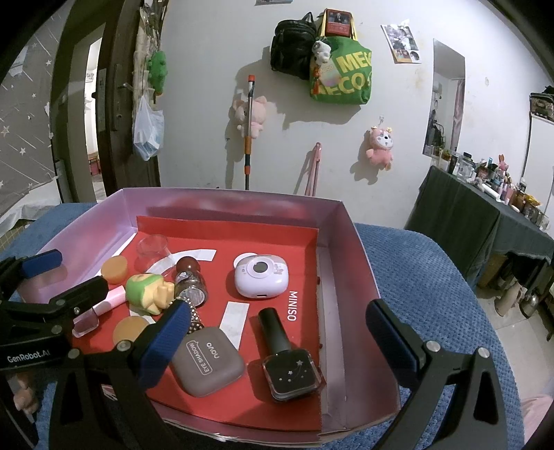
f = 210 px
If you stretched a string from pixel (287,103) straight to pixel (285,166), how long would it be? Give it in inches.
15.2 inches
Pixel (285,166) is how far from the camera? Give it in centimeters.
121.6 centimeters
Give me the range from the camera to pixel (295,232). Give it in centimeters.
25.1 centimeters
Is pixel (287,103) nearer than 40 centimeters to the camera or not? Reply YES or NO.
NO
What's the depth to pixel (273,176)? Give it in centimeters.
125.8 centimeters
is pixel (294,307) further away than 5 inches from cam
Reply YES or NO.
YES
